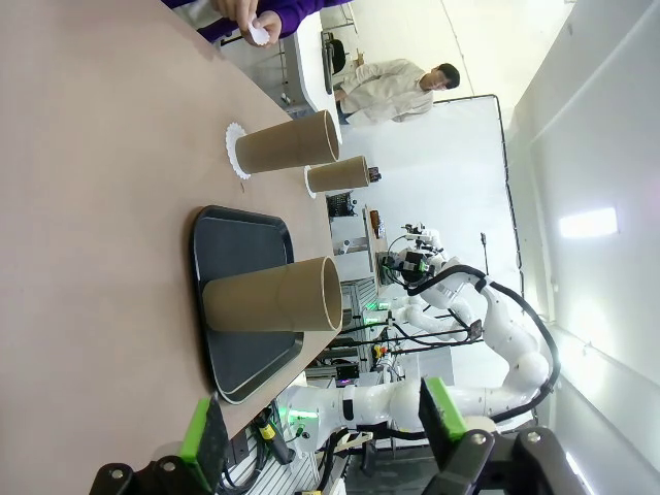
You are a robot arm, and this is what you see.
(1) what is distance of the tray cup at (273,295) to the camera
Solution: 39.4 centimetres
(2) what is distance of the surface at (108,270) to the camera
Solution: 29.5 centimetres
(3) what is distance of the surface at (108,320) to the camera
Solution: 28.6 centimetres
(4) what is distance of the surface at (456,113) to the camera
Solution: 329.7 centimetres
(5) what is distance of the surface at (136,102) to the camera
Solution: 34.8 centimetres
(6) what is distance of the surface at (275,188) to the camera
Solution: 76.7 centimetres
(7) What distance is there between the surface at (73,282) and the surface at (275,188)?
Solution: 54.8 centimetres
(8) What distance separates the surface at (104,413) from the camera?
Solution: 25.7 centimetres
